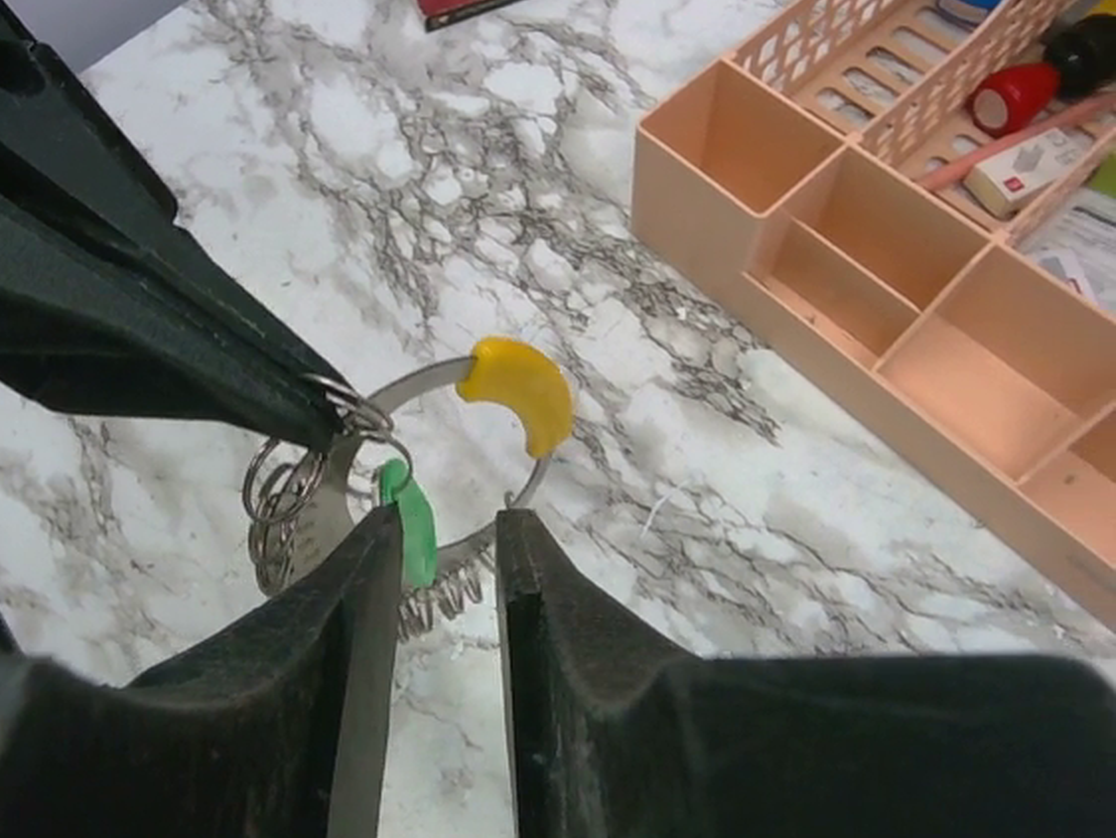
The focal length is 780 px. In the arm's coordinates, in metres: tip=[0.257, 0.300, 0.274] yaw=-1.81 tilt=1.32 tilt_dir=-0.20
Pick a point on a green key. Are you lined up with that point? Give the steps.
Green key: pixel (398, 491)
Spot straight below the gripper: (530, 683)
Offset right in the image ≈ -0.011 m
Offset up in the image ≈ 0.009 m
Image right, in the arm's axes = (cos(yaw), sin(yaw)) = (cos(-1.81), sin(-1.81)) = (-0.237, -0.972)
Image up, in the arm's axes = (-sin(yaw), cos(yaw)) = (0.972, -0.237)
Move = offset right · image right + offset up · image up = -0.011 · (-0.237, -0.972) + 0.009 · (0.972, -0.237) = (0.011, 0.009) m
Goal = tip + move = (0.257, 0.300) + (0.011, 0.009) = (0.268, 0.309) m
Length of the move = √(0.011² + 0.009²) = 0.014 m
Lined up (within 0.02 m)? 0.014 < 0.02, so yes
